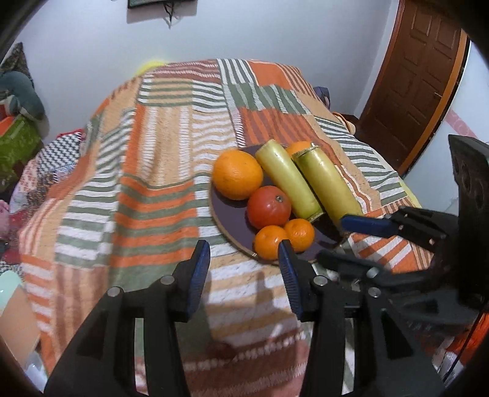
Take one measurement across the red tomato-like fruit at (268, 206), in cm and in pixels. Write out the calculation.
Physical size ≈ 4.8 cm
Endpoints: (246, 210), (290, 203)
Size in pixels = √((290 - 246)² + (210 - 203)²) = 45 px
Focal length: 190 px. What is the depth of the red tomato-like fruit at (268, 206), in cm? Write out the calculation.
Depth = focal length · physical size / size in pixels = 190 · 4.8 / 45 = 20.3 cm
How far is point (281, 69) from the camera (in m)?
0.532
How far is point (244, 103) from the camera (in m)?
0.376
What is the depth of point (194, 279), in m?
0.083
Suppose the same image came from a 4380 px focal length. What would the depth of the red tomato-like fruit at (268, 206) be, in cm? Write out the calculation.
Depth = focal length · physical size / size in pixels = 4380 · 4.8 / 45 = 467.2 cm
